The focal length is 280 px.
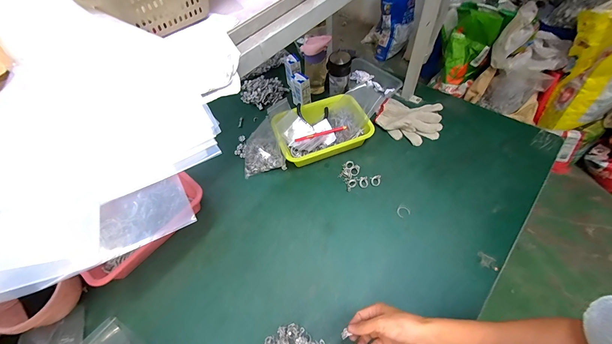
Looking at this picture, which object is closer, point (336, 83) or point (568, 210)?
point (336, 83)

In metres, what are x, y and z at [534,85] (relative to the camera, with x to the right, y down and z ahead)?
(1.202, -0.454, 1.450)

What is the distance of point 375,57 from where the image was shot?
2.499m

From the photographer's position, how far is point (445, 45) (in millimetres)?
1724

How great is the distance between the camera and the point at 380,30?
2328mm

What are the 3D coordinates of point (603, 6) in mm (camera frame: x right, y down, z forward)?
(1308, -727, 1213)

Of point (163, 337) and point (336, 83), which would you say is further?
point (336, 83)

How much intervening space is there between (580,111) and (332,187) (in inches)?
57.94

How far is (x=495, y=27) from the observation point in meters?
1.487

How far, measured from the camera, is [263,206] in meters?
0.745

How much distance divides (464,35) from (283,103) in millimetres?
1379

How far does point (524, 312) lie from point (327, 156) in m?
1.066

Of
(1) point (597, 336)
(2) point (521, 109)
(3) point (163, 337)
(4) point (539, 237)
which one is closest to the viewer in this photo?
(1) point (597, 336)

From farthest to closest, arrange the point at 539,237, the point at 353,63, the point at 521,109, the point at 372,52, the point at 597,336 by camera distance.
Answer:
the point at 372,52
the point at 521,109
the point at 539,237
the point at 353,63
the point at 597,336

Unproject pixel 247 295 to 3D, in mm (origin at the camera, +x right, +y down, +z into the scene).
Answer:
(-133, 282, 628)

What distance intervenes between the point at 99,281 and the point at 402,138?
85.1 cm

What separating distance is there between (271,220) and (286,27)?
18.27 inches

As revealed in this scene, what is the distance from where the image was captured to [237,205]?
2.476ft

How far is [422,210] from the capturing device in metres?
0.703

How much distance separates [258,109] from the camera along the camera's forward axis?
97.0 cm

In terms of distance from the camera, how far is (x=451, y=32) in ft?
5.450

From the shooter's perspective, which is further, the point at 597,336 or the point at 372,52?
the point at 372,52

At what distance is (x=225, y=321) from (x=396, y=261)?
406mm
